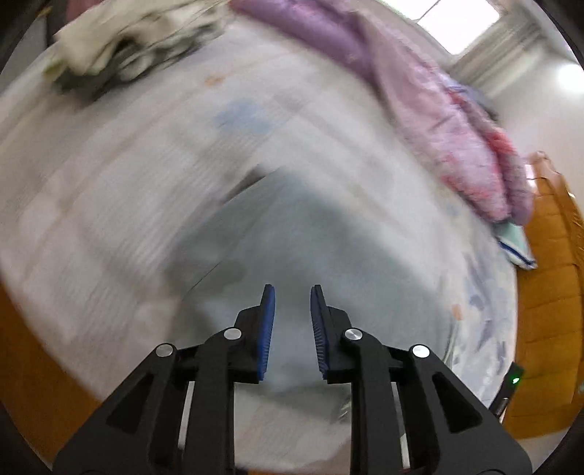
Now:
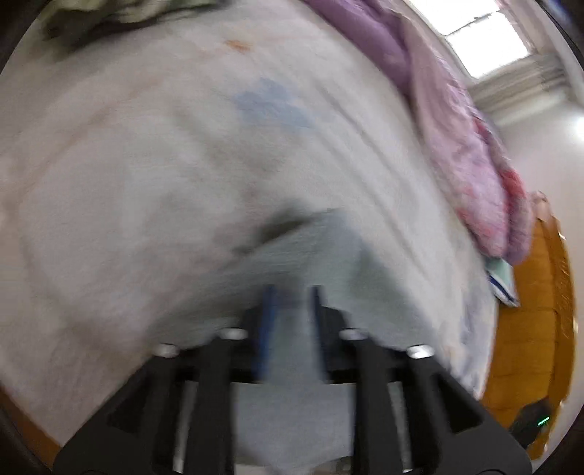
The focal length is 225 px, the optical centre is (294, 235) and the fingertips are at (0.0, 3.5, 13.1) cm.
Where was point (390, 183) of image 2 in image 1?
[353, 159]
